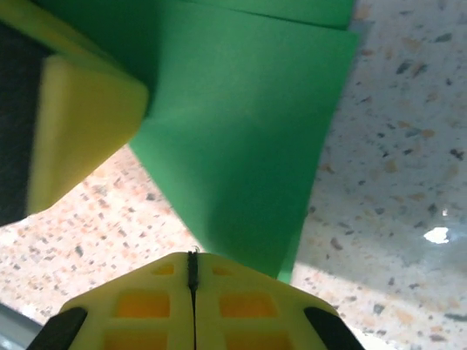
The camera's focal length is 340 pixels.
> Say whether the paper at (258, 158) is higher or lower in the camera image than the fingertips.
Higher.
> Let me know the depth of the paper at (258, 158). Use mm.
About 90 millimetres.
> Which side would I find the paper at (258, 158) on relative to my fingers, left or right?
Right.
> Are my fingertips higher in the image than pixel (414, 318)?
Yes.
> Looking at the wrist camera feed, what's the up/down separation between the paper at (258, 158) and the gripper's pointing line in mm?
Up 29 millimetres.
